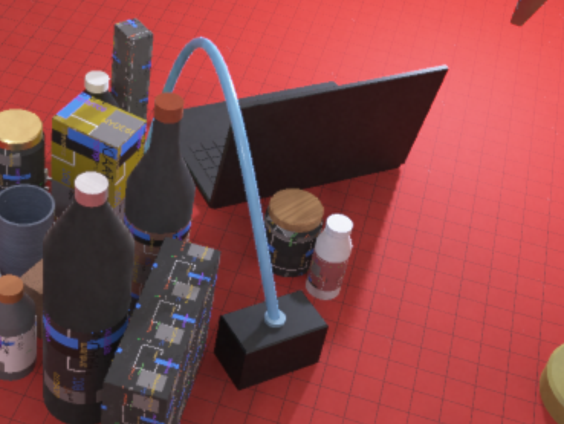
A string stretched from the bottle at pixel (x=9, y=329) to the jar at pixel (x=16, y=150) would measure 0.8 ft.
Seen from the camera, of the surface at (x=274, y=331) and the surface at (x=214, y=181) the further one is the surface at (x=214, y=181).
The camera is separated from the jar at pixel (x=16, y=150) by 4.0 ft.
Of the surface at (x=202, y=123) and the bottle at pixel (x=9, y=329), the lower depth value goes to the bottle at pixel (x=9, y=329).
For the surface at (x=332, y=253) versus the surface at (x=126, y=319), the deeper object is the surface at (x=332, y=253).
